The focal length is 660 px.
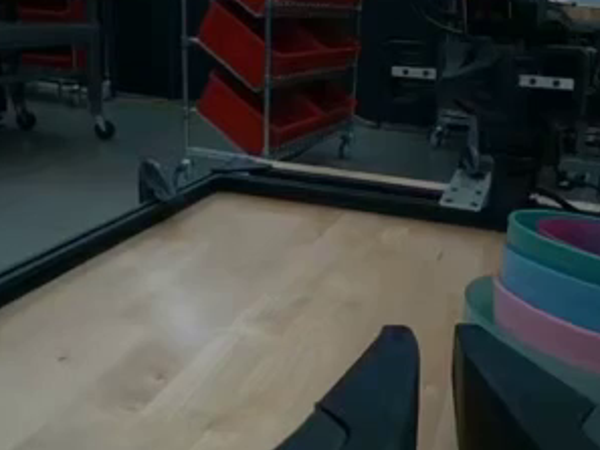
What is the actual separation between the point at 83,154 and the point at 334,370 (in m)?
3.810

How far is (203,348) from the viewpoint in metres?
0.484

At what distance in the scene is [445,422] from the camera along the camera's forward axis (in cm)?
39.7

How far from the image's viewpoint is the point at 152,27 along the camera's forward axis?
5228 mm

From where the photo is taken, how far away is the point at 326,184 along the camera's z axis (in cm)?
86.5

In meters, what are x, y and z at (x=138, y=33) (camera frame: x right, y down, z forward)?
(-1.230, -1.483, 5.294)

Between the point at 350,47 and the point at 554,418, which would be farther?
the point at 350,47

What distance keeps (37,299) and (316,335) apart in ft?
0.744

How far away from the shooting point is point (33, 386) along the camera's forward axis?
43.3 centimetres

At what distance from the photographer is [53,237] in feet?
9.039

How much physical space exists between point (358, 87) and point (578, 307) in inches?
179.74

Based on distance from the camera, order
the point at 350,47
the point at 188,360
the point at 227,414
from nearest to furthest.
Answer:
1. the point at 227,414
2. the point at 188,360
3. the point at 350,47

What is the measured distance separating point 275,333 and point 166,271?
15.5 centimetres

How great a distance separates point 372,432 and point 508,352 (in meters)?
0.031

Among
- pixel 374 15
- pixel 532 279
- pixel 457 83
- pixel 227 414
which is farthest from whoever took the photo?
pixel 374 15

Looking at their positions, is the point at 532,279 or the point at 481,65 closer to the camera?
the point at 532,279

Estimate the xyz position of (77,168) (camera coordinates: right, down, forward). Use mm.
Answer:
(-1187, -303, 3724)

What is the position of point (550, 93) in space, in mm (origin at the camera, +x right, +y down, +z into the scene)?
(228, -120, 574)

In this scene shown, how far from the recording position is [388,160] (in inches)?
158.81

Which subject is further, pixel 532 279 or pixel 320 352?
pixel 320 352

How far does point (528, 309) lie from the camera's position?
0.979ft

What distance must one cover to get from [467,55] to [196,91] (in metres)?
3.464

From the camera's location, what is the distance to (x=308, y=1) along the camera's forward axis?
3.386m
